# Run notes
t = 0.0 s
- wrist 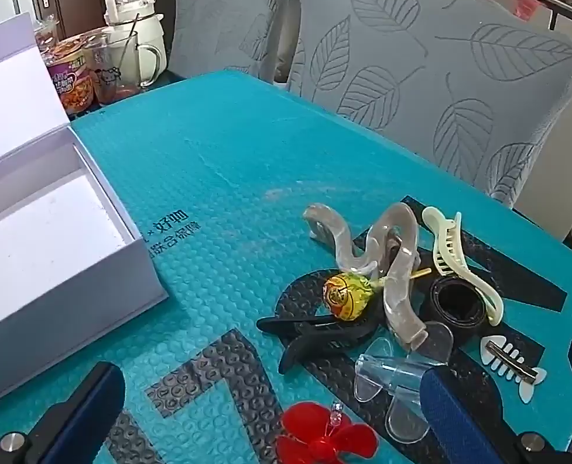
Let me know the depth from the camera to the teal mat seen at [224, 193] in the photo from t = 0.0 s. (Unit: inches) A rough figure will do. 12
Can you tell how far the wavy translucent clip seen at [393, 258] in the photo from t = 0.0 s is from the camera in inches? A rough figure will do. 9
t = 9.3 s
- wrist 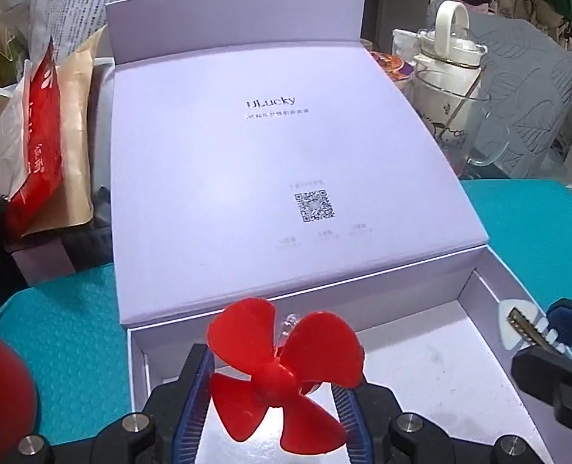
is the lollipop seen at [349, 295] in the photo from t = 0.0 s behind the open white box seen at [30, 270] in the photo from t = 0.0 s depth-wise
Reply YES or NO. NO.
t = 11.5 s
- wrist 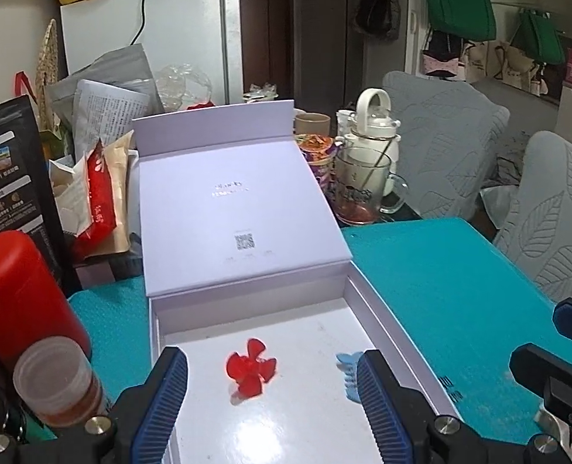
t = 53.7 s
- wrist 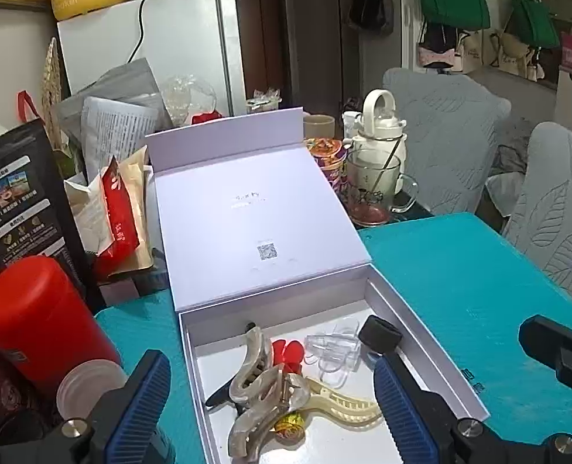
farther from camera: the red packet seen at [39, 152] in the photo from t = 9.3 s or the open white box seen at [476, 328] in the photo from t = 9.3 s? open white box
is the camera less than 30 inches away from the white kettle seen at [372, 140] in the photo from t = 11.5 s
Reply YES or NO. YES.
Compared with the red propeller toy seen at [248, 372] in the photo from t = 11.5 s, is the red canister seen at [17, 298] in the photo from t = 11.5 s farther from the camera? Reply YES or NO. NO.
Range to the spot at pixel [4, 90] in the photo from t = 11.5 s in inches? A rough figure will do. 21
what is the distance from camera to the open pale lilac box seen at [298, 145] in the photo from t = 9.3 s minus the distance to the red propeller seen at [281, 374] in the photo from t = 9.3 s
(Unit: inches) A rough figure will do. 5
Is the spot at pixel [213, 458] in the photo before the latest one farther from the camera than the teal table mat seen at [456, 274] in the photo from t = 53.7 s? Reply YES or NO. NO.
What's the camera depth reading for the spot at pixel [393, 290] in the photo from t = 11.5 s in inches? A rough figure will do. 17
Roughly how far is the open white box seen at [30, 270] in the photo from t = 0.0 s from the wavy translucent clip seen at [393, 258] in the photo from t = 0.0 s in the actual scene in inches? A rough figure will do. 11
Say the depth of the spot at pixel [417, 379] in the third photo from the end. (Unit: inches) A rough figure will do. 8
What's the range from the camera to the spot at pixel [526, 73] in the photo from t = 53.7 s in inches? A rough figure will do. 74
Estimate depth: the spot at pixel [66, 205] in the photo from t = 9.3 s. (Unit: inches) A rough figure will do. 8
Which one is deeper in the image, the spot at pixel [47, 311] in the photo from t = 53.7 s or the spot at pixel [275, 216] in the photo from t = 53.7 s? spot at pixel [275, 216] in the photo from t = 53.7 s
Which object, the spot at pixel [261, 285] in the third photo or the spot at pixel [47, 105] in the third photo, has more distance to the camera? spot at pixel [47, 105] in the third photo
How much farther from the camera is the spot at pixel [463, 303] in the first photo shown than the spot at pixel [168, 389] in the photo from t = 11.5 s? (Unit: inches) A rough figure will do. 5
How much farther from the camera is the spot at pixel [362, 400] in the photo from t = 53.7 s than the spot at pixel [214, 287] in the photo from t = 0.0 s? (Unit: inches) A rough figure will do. 2
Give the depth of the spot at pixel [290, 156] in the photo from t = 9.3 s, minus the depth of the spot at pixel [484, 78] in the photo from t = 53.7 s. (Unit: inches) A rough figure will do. -68
